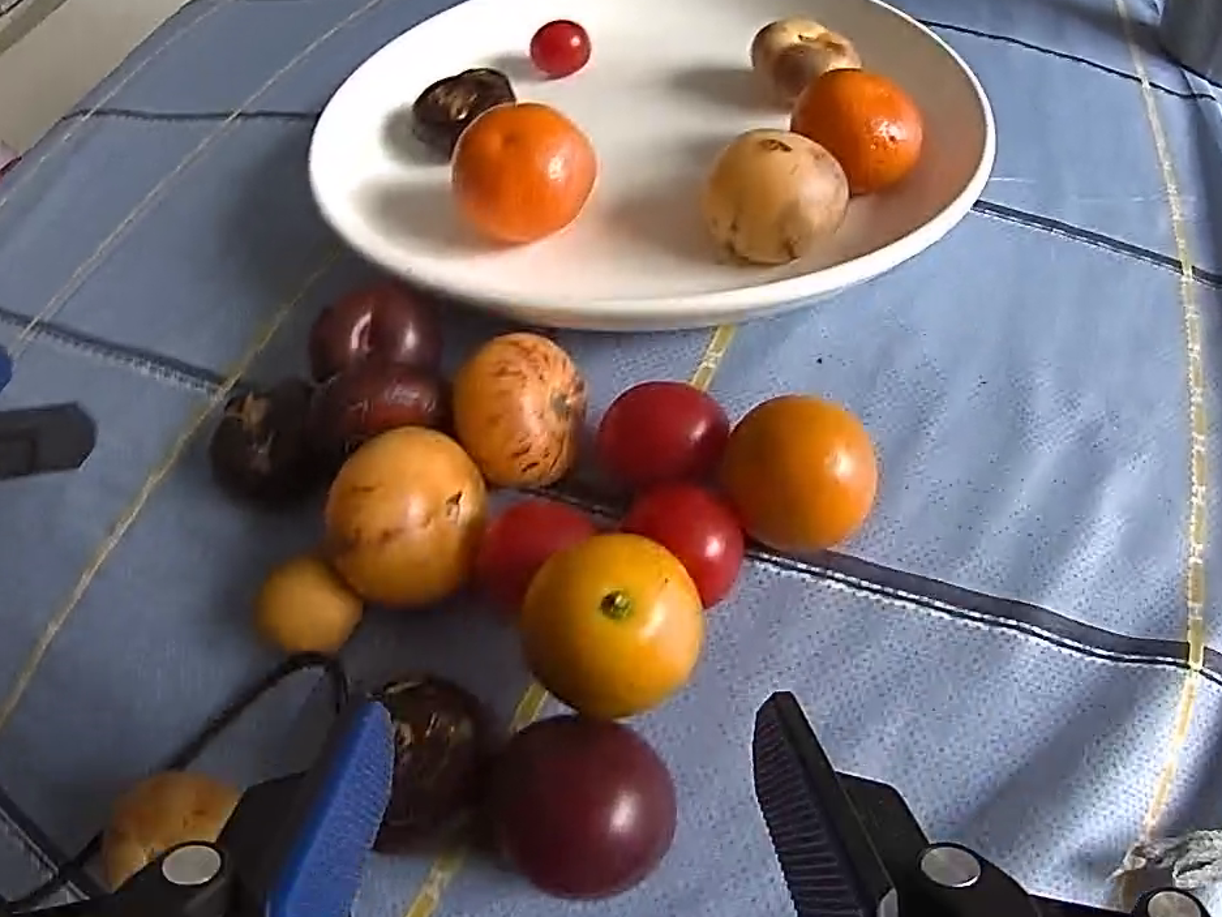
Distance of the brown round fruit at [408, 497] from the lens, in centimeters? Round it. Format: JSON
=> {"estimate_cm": 18}
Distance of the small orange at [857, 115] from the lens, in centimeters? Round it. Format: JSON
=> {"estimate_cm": 23}
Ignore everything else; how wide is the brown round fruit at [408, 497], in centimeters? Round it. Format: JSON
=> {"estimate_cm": 4}
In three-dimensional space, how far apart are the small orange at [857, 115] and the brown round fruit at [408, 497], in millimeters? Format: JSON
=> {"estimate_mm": 189}
